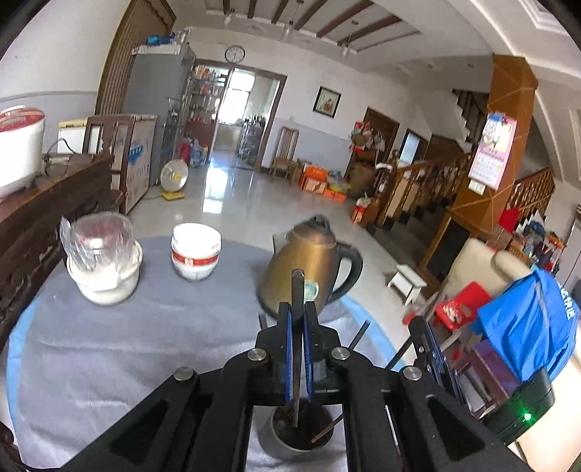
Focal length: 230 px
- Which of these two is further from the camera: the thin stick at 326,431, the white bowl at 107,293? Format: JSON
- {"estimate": "white bowl"}
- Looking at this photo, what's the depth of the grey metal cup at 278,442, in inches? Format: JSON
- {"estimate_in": 7.4}
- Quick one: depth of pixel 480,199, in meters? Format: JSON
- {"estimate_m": 1.508}
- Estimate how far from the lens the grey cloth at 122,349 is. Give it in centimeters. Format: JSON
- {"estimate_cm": 29.7}
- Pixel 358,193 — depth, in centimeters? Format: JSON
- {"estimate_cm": 451.1}
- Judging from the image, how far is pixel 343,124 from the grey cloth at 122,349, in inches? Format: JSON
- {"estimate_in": 197.6}
